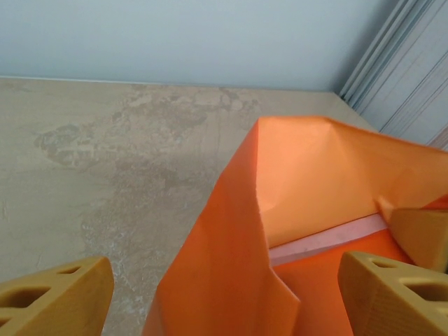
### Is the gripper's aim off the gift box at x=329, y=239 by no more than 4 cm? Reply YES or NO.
NO

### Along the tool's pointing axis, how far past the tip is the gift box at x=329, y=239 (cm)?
4.6 cm

